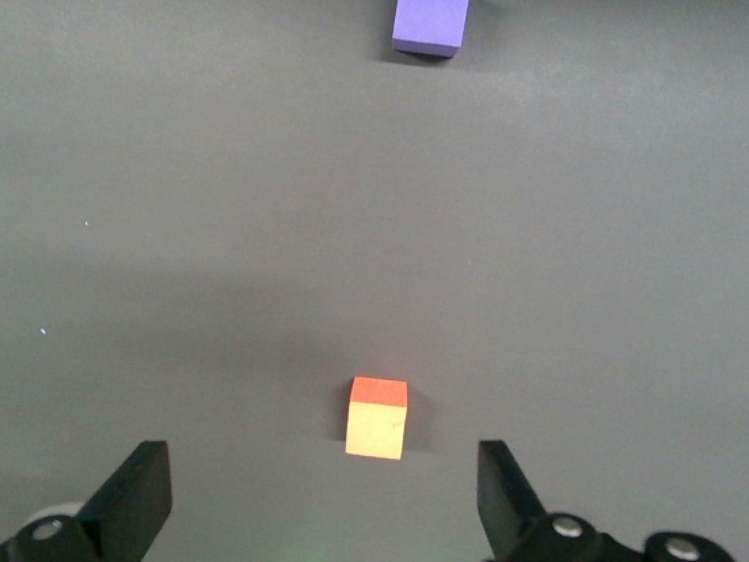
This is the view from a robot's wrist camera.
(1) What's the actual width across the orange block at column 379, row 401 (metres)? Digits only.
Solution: 0.058
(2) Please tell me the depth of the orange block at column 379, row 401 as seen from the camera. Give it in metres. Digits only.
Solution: 0.560
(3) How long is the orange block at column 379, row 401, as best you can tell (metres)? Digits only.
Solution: 0.085
